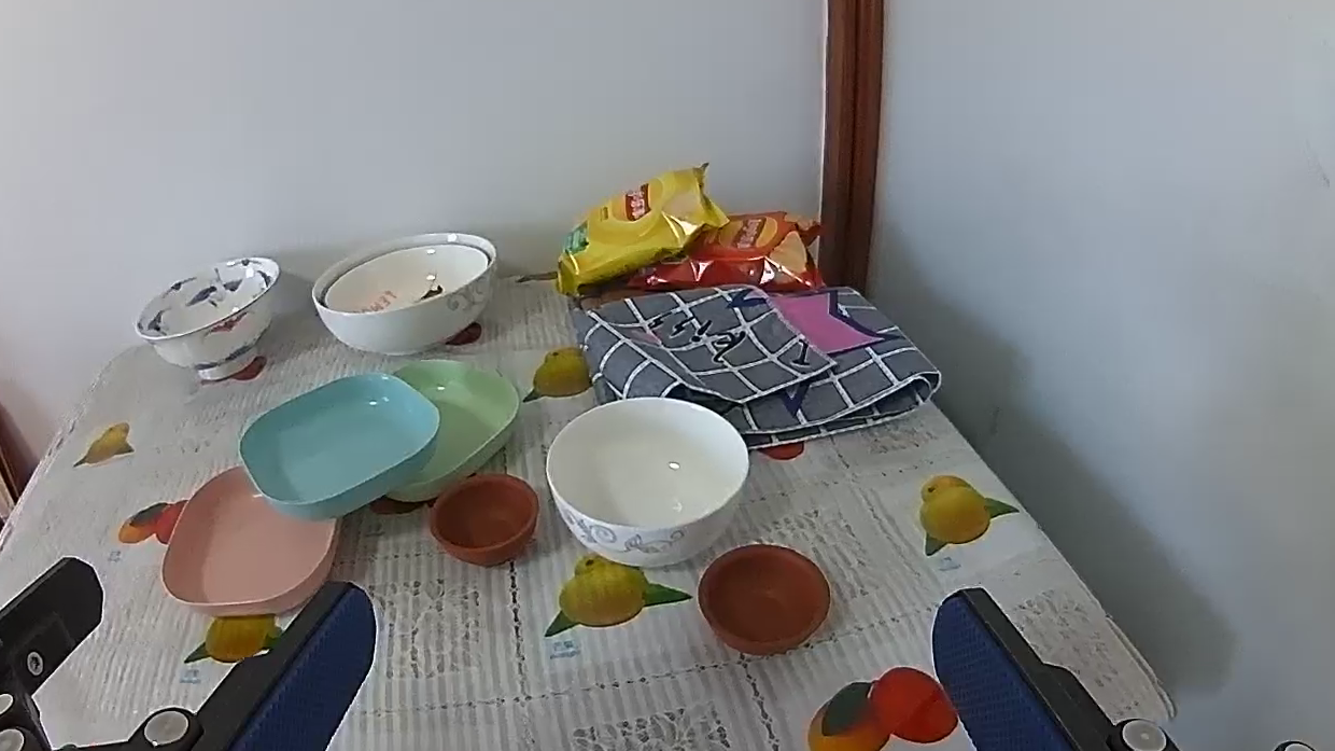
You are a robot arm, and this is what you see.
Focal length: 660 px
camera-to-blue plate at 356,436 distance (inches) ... 18.2
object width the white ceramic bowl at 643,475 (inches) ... 4.7
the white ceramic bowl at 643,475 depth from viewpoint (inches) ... 17.3
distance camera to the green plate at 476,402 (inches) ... 21.1
